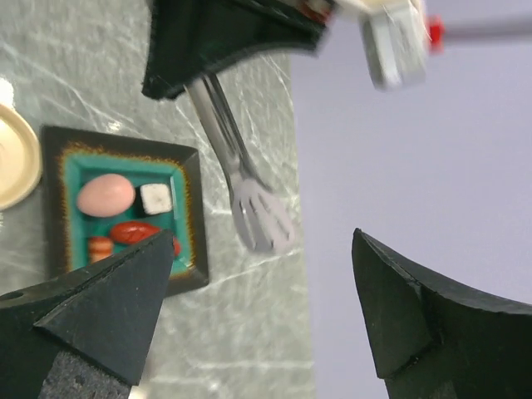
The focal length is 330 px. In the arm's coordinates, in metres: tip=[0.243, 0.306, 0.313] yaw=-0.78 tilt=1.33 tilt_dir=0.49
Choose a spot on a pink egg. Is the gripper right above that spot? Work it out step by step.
Pink egg: pixel (108, 194)
Going straight down, the gripper lands at: (41, 272)
Gap right in the image ≈ 0.036 m
Gap up in the image ≈ 0.083 m
Image right, in the arm's axes = (cos(yaw), sin(yaw)) = (cos(-0.78), sin(-0.78)) = (0.711, -0.703)
Image up, in the arm's axes = (-sin(yaw), cos(yaw)) = (0.703, 0.711)
Move = gap right * image right + gap up * image up = 0.036 * (0.711, -0.703) + 0.083 * (0.703, 0.711) = (0.084, 0.034) m
New position = tip + move = (0.243, 0.306) + (0.084, 0.034) = (0.327, 0.340) m
Distance to move = sqrt(0.084^2 + 0.034^2) = 0.091 m
Lined up (within 0.02 m)? 0.091 >= 0.02, so no
